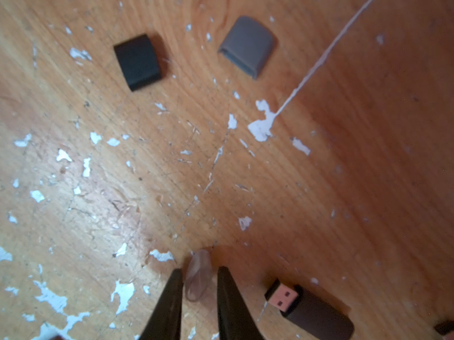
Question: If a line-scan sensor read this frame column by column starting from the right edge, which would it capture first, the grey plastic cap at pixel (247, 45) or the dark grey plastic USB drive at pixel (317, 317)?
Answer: The dark grey plastic USB drive.

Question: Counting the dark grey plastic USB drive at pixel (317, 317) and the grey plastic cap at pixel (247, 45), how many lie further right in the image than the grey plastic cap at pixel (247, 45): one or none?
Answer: One.

